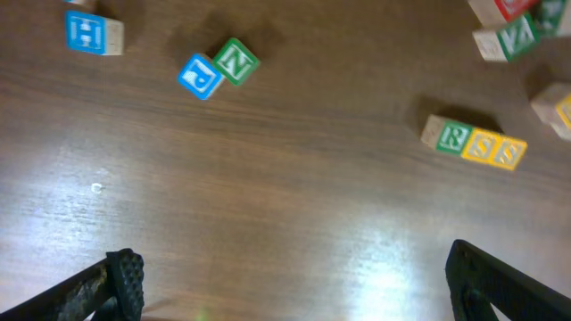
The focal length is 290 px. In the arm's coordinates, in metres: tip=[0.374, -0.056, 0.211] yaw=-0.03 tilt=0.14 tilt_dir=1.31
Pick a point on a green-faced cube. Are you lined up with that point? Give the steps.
Green-faced cube: pixel (236, 62)
Going straight down, the gripper lands at: (278, 126)
Gap right in the image ~ -0.037 m
Gap up in the image ~ 0.063 m
Image right, in the arm's axes = (cos(yaw), sin(yaw)) = (cos(-0.03), sin(-0.03)) = (1.000, -0.030)
Image up, in the arm's axes = (-sin(yaw), cos(yaw)) = (0.030, 1.000)
Move = gap right * image right + gap up * image up = -0.037 * (1.000, -0.030) + 0.063 * (0.030, 1.000) = (-0.035, 0.064) m
New position = tip + move = (0.374, -0.056) + (-0.035, 0.064) = (0.339, 0.008) m
Distance to move = sqrt((-0.035)**2 + 0.064**2) = 0.073 m
Lined up (within 0.02 m)? 0.073 >= 0.02, so no
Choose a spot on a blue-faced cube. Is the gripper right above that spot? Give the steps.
Blue-faced cube: pixel (94, 30)
Going straight down, the gripper lands at: (278, 126)
Gap right in the image ~ -0.156 m
Gap up in the image ~ 0.088 m
Image right, in the arm's axes = (cos(yaw), sin(yaw)) = (cos(-0.03), sin(-0.03)) = (1.000, -0.030)
Image up, in the arm's axes = (-sin(yaw), cos(yaw)) = (0.030, 1.000)
Move = gap right * image right + gap up * image up = -0.156 * (1.000, -0.030) + 0.088 * (0.030, 1.000) = (-0.153, 0.093) m
New position = tip + move = (0.374, -0.056) + (-0.153, 0.093) = (0.221, 0.037) m
Distance to move = sqrt((-0.153)**2 + 0.093**2) = 0.179 m
Lined up (within 0.02 m)? 0.179 >= 0.02, so no
